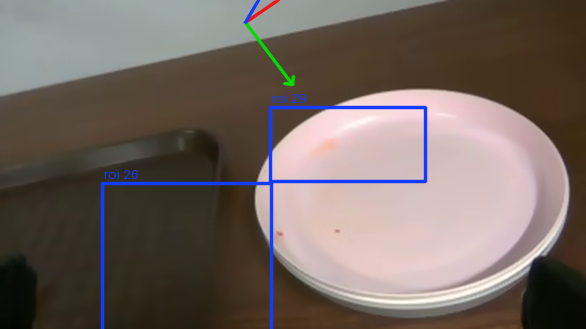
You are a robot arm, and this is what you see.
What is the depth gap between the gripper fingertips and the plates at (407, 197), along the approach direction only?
Approx. 20.2 centimetres

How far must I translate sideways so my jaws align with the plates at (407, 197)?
Right by 8.4 centimetres

